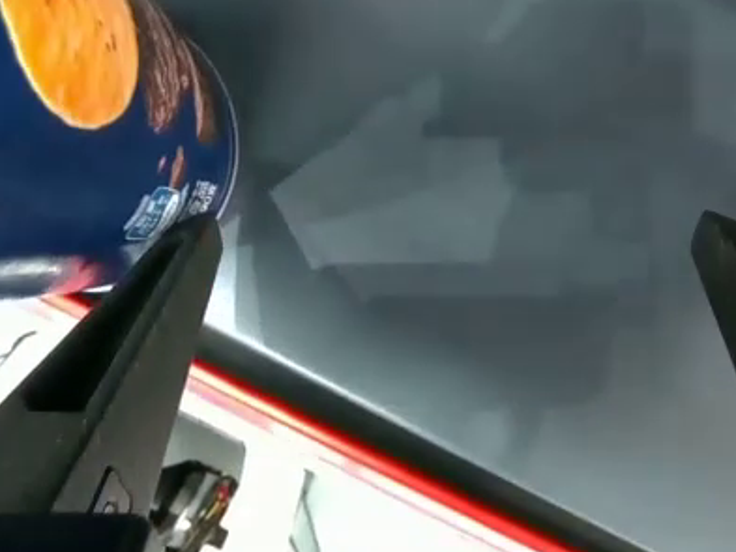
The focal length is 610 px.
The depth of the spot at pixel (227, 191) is 156 mm.
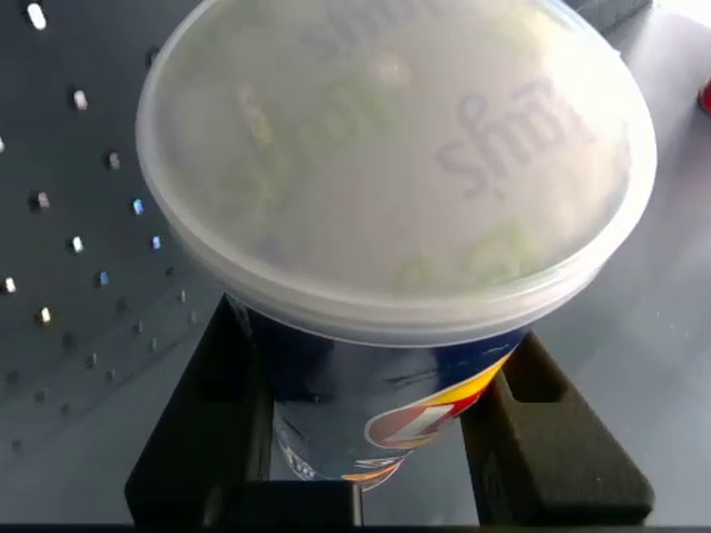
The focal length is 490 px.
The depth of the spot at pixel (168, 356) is 256 mm.
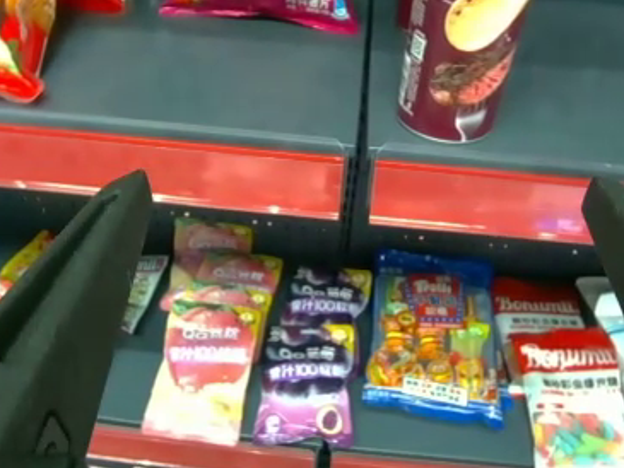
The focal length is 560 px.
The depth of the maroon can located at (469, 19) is 293 mm.
